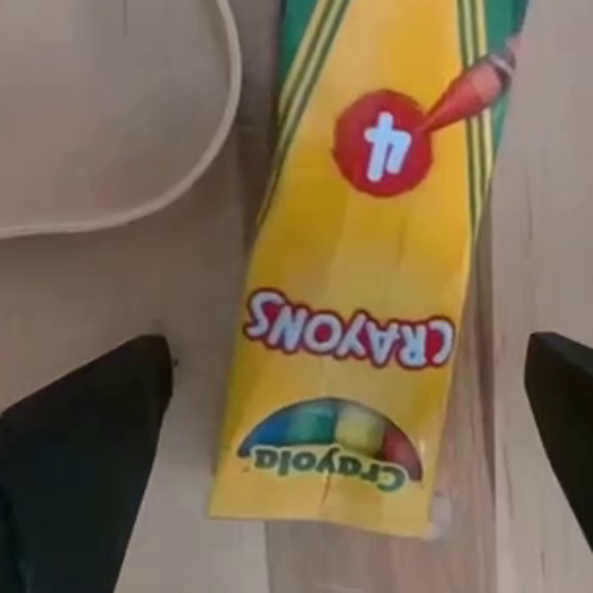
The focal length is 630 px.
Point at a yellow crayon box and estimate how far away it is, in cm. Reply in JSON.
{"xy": [369, 211], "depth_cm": 8.7}
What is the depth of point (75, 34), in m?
0.100
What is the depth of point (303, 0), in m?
0.085
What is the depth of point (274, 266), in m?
0.088
